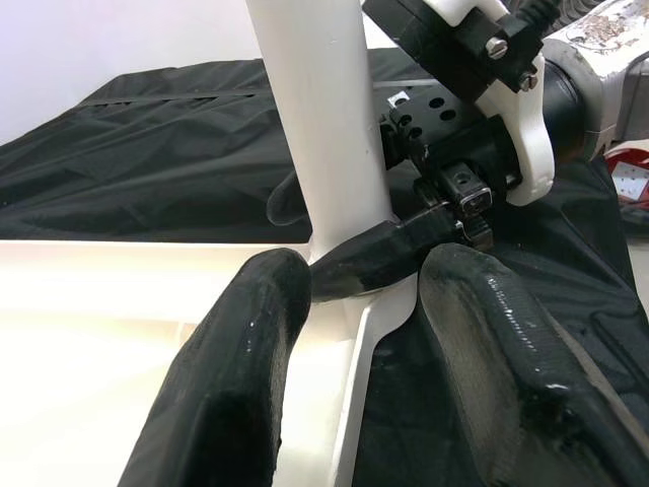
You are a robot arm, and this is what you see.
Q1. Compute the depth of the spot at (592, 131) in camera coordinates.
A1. ~0.161 meters.

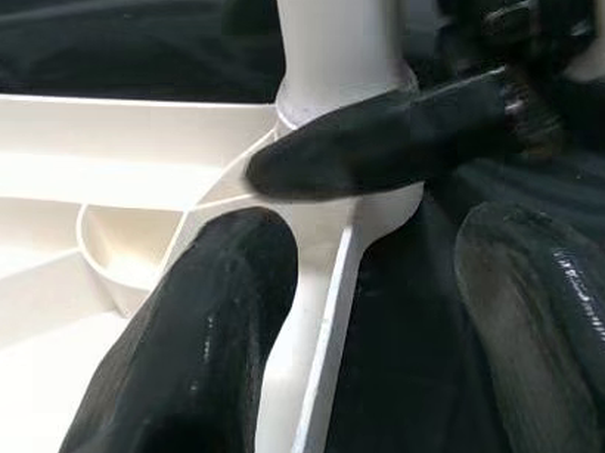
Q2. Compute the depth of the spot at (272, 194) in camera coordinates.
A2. ~0.163 meters.

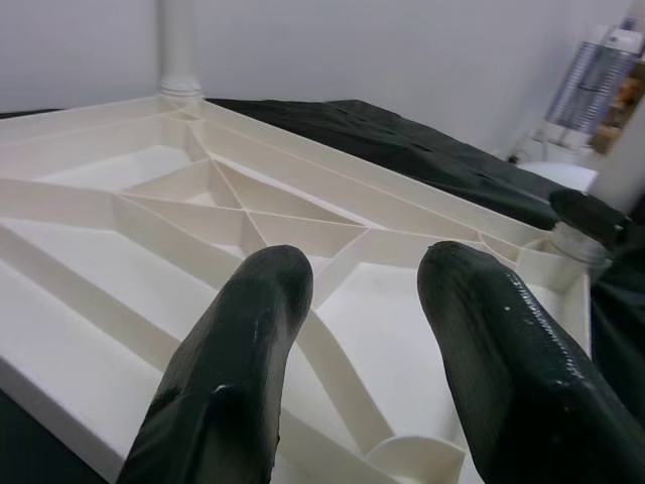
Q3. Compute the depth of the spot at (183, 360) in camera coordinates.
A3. ~0.062 meters.

